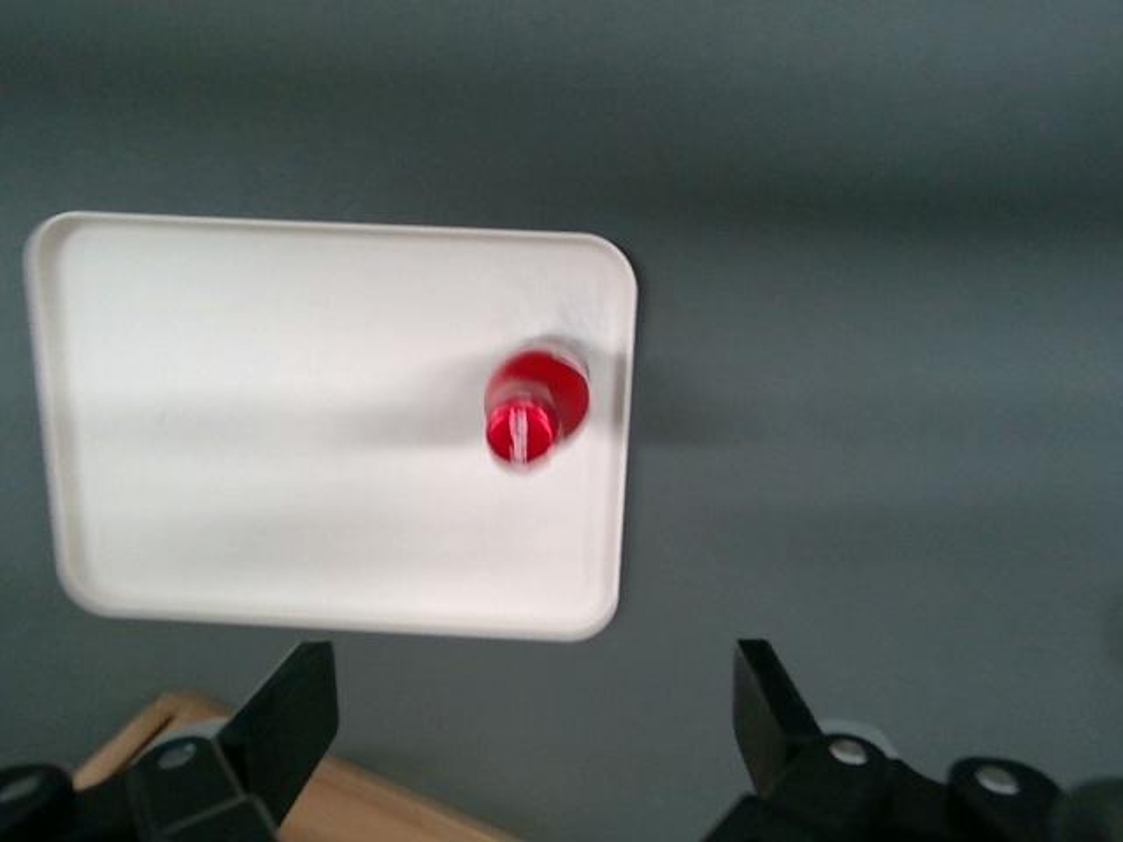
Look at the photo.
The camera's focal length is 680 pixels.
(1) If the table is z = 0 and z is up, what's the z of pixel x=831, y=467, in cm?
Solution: 0.0
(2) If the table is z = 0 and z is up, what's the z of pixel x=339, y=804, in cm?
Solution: 3.1
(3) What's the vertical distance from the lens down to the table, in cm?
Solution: 43.2
